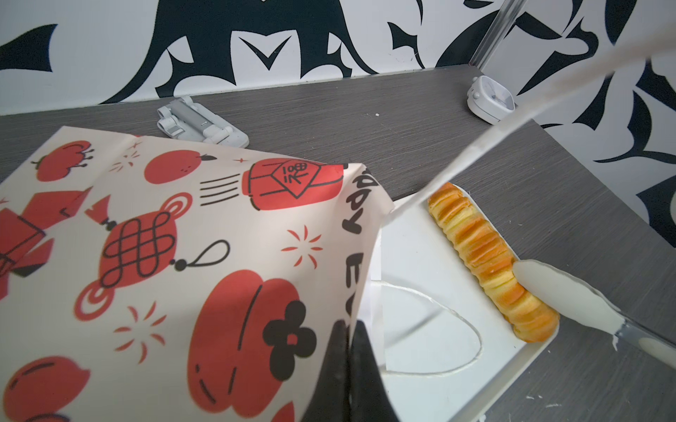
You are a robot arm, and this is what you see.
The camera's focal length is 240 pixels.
Depth order question: does the spot at pixel (249, 29) come after the spot at pixel (563, 32) going away from the camera?
Answer: no
What's the camera depth reading for the spot at pixel (549, 141) in millimeters?
Answer: ~526 mm
Which is closer to where the photo was taken from, the spot at pixel (395, 263) or the spot at pixel (174, 51)?
Answer: the spot at pixel (395, 263)
Report the depth value at the spot at pixel (361, 148). Use millimeters.
Answer: ~390 mm
the depth at the spot at pixel (364, 132) in millimeters?
Answer: ~412 mm
Tell me the distance between the spot at pixel (395, 263) and the spot at pixel (549, 141). Use millimeters.
Answer: ~496 mm
